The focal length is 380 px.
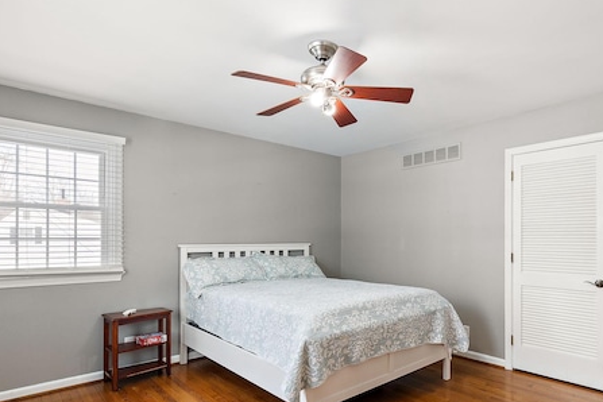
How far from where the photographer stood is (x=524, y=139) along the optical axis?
3.50 meters

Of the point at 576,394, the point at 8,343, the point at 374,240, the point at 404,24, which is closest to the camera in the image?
the point at 404,24

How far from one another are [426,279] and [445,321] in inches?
47.6

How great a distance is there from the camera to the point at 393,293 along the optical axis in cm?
300

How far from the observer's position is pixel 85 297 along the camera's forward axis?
3633 mm

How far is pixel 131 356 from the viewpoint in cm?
379

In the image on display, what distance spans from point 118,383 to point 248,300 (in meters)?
1.49

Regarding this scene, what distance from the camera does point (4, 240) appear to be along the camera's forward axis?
3.34 meters

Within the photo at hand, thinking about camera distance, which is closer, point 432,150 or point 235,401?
point 235,401

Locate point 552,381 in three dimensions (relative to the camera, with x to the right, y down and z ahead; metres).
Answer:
(2.29, 1.64, 3.07)

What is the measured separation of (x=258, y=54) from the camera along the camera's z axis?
2736 mm

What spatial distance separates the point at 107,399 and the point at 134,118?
101 inches

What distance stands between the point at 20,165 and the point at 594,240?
481 cm

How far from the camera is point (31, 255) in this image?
3.43 metres

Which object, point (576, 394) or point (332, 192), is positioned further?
point (332, 192)

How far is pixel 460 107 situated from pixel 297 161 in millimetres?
2327

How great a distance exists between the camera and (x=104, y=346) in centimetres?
362

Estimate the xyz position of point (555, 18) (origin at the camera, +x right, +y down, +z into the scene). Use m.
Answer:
(1.43, -1.03, 2.07)

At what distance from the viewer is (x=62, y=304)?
3.52 m

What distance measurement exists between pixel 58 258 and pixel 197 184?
1427 mm

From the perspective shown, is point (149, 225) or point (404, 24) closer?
point (404, 24)

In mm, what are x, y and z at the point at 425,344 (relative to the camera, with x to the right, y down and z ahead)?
(1058, 1222, 3032)

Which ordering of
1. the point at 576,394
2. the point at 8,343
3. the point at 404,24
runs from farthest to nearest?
the point at 8,343 > the point at 576,394 > the point at 404,24
